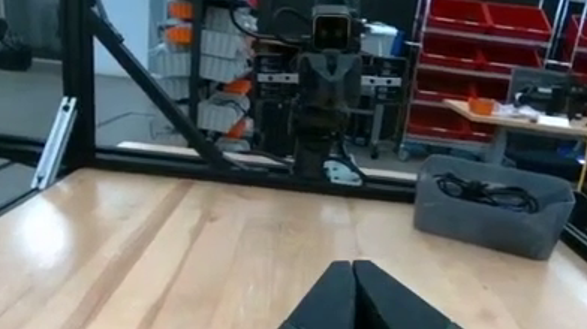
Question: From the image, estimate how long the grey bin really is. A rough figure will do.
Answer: 18 cm

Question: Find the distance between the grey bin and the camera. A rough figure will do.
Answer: 59 cm

